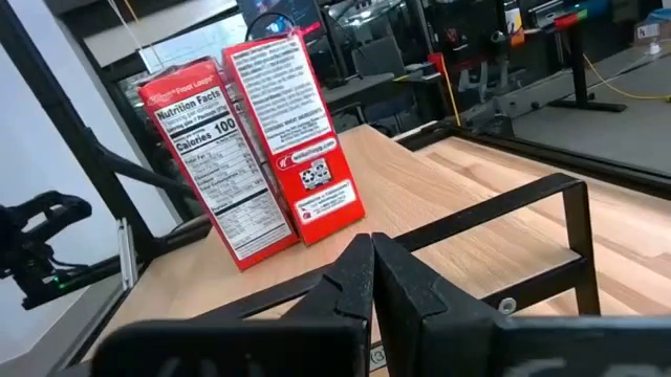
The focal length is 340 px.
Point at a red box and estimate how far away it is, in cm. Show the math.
Pixel: (185, 98)
Edges: (172, 68), (266, 257)
Span in pixels = sqrt((266 - 172)^2 + (257 - 68)^2) = 211 px
Actual span ≈ 11.8 cm
Depth = focal length * actual span / span in pixels = 340 * 11.8 / 211 = 19.0 cm
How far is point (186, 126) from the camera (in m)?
0.180
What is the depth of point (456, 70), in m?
2.371
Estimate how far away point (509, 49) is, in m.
2.342
